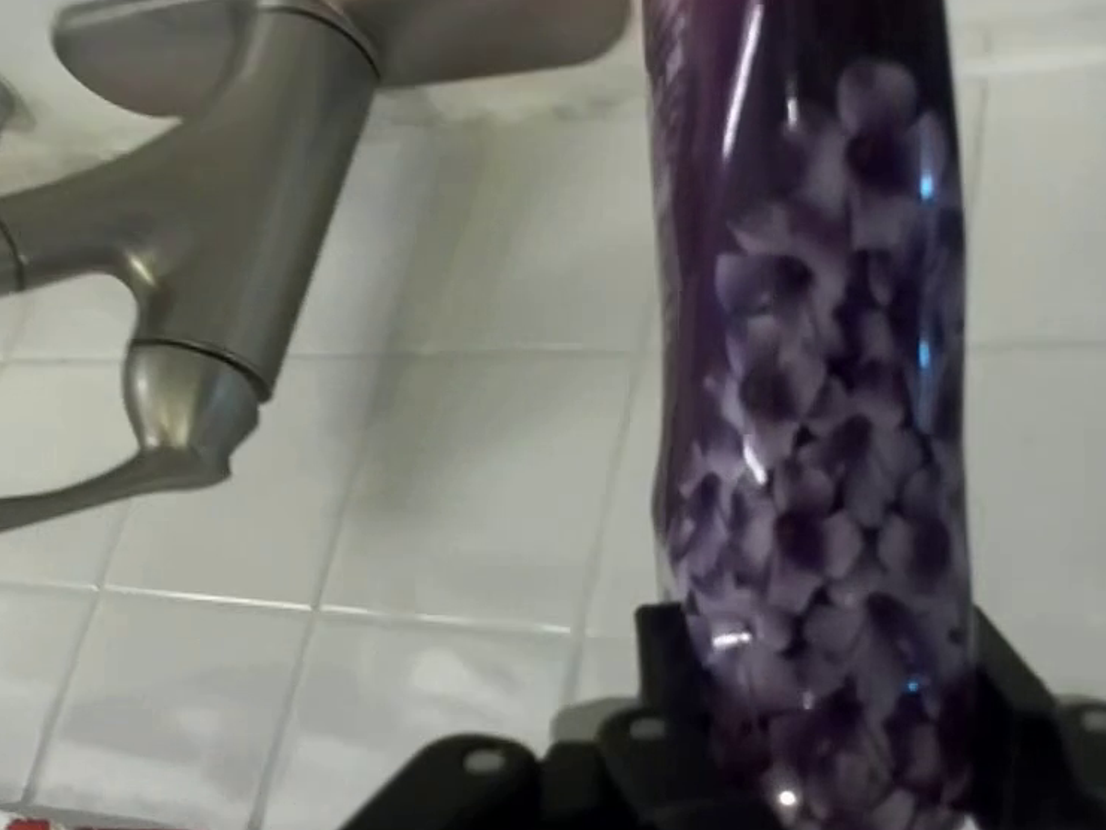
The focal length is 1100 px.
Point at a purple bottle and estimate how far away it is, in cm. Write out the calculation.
Location: (808, 490)
Edges: (661, 449), (961, 443)
Span in pixels = sqrt((961 - 661)^2 + (449 - 443)^2) = 300 px
Real span: about 4.0 cm
Distance = focal length * real span / span in pixels = 1100 * 4.0 / 300 = 14.7 cm
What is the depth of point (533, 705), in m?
0.366
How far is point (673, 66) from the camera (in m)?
0.144
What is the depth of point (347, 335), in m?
0.448
